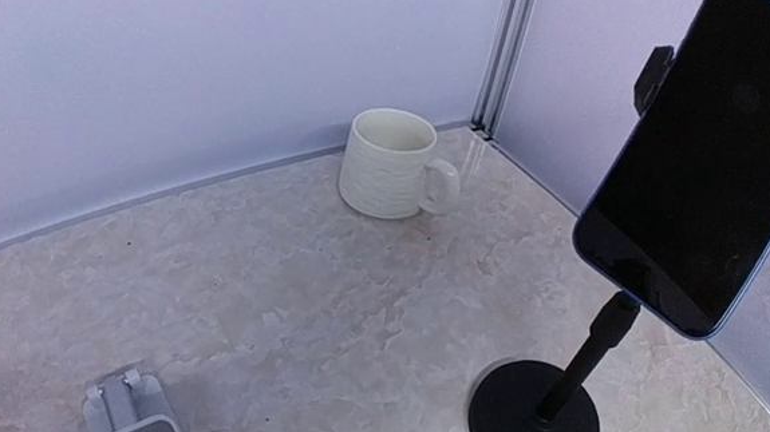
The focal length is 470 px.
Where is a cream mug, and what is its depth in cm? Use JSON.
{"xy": [391, 175], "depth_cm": 46.4}
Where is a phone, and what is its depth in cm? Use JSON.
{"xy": [686, 216], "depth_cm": 14.7}
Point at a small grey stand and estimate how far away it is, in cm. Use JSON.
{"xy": [133, 427], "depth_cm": 24.2}
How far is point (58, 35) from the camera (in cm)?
33.7
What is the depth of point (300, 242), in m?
0.46
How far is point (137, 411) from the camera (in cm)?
29.1
